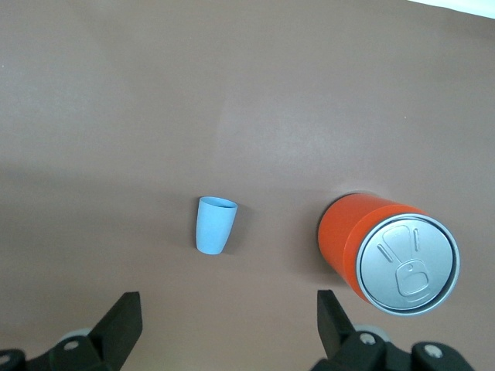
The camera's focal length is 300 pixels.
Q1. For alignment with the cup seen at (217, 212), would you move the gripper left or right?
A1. Left

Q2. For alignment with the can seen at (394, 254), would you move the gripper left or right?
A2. Right

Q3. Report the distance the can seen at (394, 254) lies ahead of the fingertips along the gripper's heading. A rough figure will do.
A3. 29 cm

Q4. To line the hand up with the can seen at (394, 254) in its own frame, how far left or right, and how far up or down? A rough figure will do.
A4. Right 24 cm, down 8 cm

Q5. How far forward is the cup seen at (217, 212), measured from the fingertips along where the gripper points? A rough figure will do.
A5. 41 cm

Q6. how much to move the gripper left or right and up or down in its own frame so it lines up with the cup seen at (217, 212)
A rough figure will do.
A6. Left 5 cm, down 4 cm

